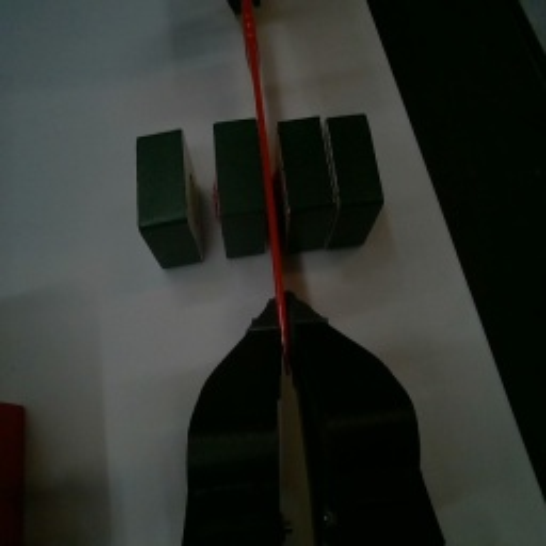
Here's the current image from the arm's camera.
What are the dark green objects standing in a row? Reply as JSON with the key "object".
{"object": "small rectangular blocks or boxes"}
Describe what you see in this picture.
Four dark green blocks stand in a row on a pale, dimly lit surface. A long, thin red object runs across the row, with its near end at a black gripper at the bottom of the view. A dark area fills the right side, and part of something red shows at the left edge.
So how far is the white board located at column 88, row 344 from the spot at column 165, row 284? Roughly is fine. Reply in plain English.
My estimate is 4 cm.
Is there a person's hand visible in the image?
No, there is no hand in view.
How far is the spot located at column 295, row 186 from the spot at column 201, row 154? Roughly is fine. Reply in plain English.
I'd say 7 cm.
